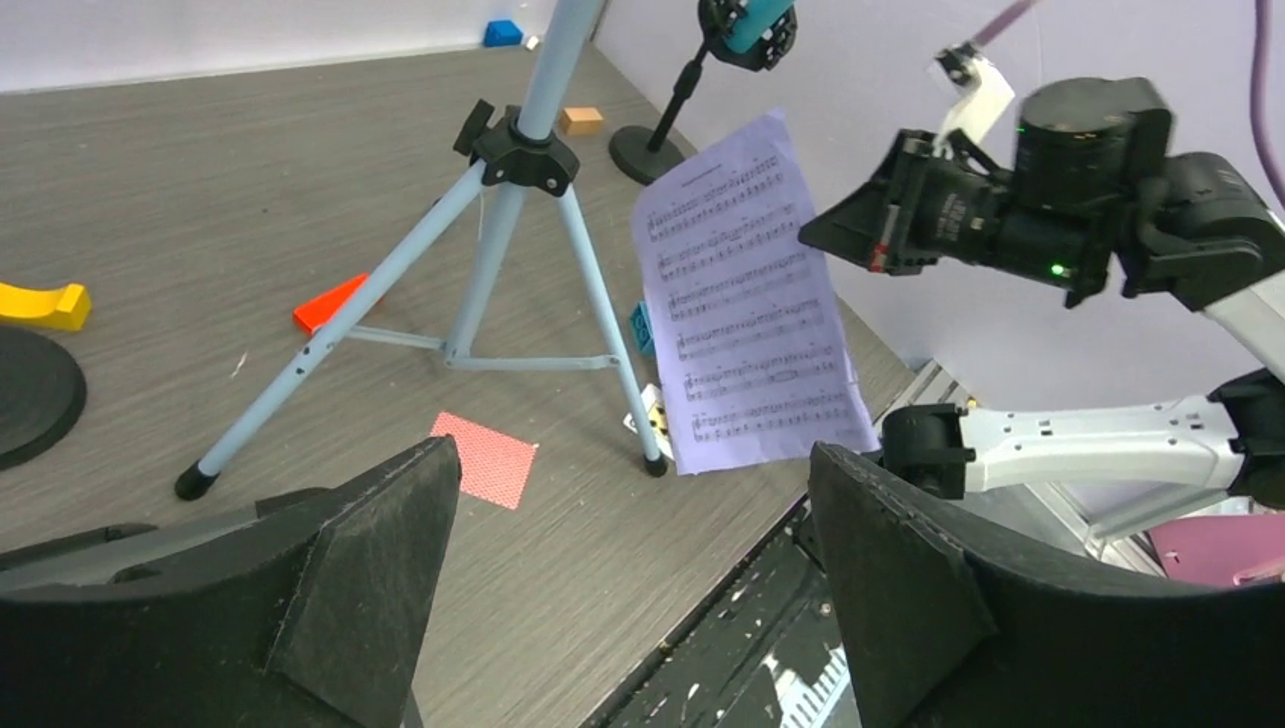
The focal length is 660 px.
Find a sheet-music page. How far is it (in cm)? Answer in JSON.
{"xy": [743, 307], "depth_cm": 58.3}
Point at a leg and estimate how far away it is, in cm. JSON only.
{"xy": [194, 484], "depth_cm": 43.4}
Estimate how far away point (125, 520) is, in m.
0.422
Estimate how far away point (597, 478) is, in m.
0.586
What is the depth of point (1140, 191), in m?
0.370
